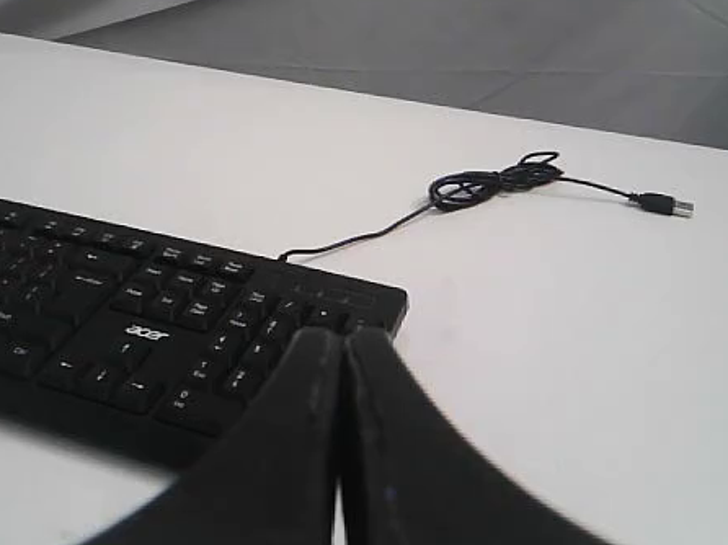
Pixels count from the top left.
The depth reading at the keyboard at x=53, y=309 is 40.3 centimetres.
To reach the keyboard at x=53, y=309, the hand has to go left.
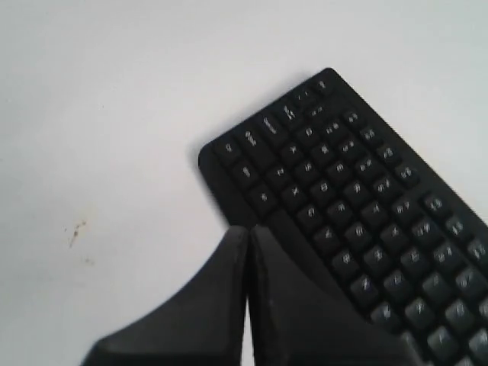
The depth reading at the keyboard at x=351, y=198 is 26.9 centimetres.
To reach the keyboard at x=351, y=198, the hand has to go right.
